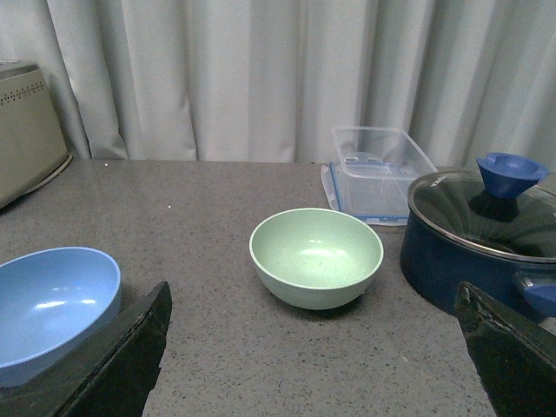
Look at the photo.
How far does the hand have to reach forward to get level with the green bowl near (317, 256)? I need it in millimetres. About 259 millimetres.
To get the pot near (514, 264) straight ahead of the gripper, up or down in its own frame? Down.
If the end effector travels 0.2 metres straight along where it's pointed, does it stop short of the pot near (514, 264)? No.
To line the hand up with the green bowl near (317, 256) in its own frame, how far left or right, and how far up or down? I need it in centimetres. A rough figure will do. 4 centimetres to the right; 18 centimetres down.
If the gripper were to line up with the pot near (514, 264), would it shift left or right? Right.
